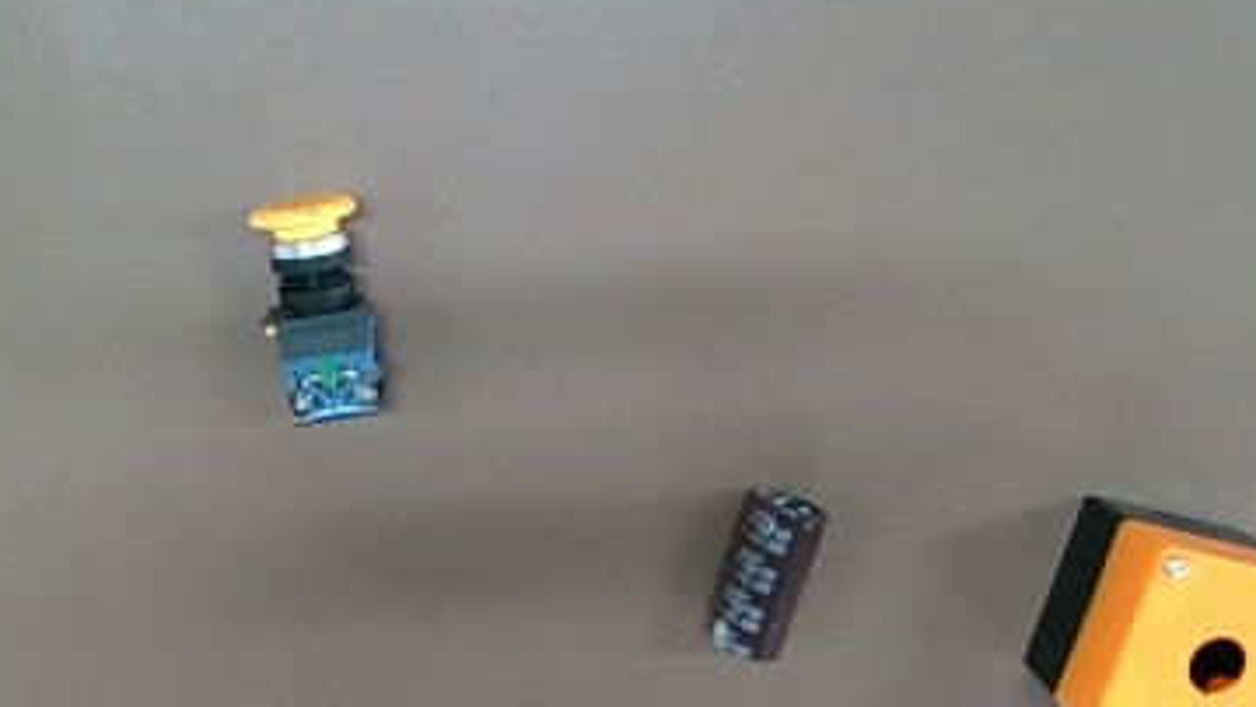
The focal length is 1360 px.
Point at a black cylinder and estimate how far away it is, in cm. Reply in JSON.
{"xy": [764, 575], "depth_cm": 51.5}
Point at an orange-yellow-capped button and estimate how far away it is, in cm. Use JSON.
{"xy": [320, 316], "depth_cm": 49.0}
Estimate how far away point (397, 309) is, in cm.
51.5
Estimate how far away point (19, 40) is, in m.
0.489
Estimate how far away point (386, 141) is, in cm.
49.9
